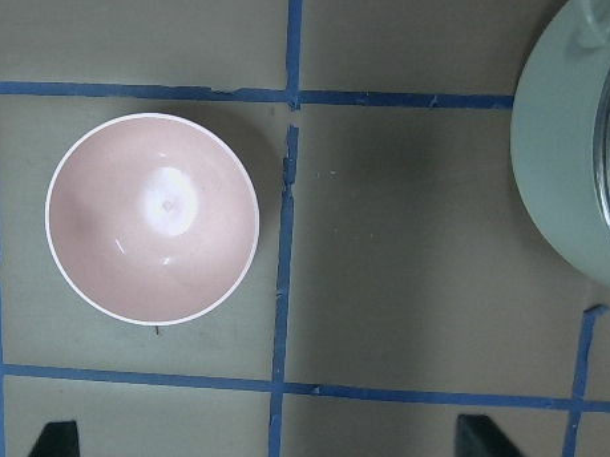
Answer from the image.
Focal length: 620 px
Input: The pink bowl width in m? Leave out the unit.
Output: 0.149
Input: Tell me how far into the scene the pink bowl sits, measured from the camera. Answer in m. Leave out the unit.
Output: 0.482
